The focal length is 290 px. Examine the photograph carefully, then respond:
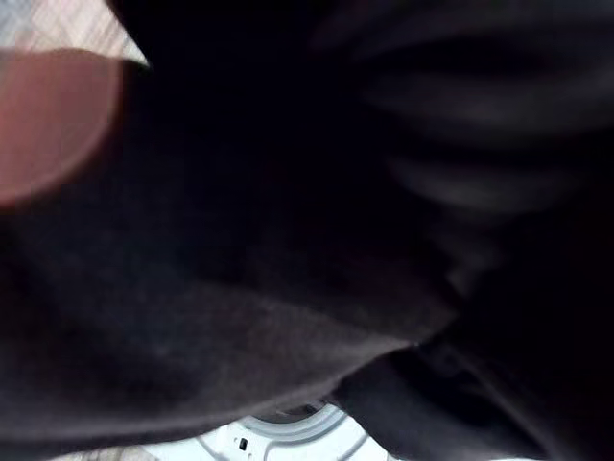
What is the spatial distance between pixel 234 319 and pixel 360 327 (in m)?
0.03

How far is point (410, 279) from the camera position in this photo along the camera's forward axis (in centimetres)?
6.3

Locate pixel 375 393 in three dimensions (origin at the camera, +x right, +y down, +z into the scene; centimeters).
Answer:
(1.6, 4.1, 7.8)

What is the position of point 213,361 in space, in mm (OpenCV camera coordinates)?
(-19, 23, 55)

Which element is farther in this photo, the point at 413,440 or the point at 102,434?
the point at 413,440

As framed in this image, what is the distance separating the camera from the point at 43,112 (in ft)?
0.25

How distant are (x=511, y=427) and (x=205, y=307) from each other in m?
0.07

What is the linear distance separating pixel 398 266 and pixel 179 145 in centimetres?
5.1

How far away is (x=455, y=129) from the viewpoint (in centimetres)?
5.5

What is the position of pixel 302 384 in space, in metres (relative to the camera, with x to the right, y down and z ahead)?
(-0.003, 0.031, 0.062)

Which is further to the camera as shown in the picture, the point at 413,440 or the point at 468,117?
the point at 413,440

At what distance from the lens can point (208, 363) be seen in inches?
2.15

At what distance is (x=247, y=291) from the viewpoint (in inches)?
2.21

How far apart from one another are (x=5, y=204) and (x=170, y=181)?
46 millimetres

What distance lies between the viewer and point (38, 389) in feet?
0.15

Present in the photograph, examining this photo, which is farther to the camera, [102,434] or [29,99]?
[29,99]

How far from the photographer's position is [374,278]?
61mm

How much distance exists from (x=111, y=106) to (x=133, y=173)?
1.31 inches

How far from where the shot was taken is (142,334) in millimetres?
51

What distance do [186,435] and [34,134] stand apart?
0.09 m

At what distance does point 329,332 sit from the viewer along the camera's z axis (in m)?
0.06
